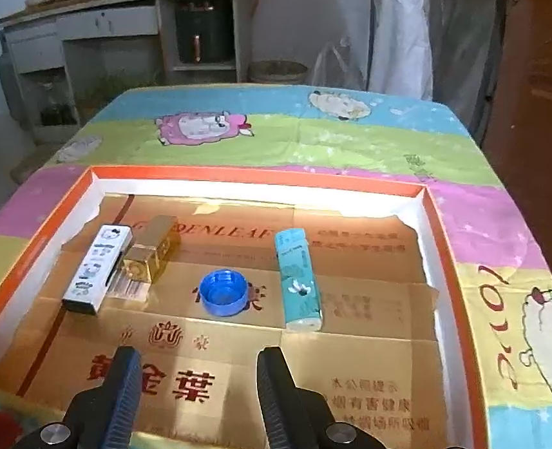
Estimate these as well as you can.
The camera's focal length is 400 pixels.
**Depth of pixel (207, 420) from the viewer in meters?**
0.190 metres.

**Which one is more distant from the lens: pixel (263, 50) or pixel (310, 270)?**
Pixel (263, 50).

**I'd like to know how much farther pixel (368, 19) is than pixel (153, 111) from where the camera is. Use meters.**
1.296 metres.

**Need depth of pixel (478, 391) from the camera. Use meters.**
0.178 metres.

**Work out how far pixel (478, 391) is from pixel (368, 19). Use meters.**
2.036 metres.

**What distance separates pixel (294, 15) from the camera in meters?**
1.826 metres.

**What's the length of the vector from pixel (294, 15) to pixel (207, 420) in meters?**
2.014 metres.

